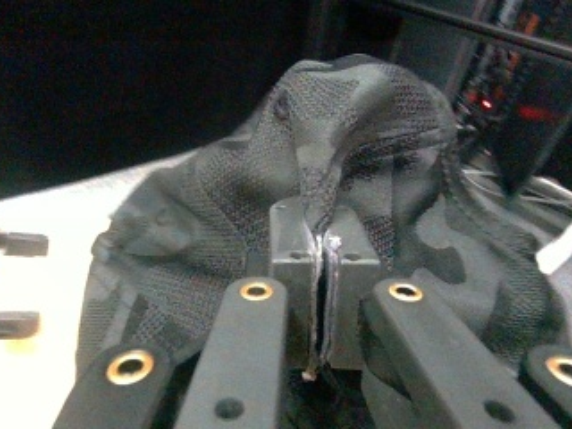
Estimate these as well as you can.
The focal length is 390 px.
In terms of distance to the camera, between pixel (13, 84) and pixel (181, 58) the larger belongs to pixel (181, 58).
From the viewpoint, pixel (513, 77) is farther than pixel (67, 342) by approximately 133.4 cm.
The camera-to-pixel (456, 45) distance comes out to 139.5 cm.
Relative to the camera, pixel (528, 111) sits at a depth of 166.2 cm.
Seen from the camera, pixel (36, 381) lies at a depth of 36.5 cm.
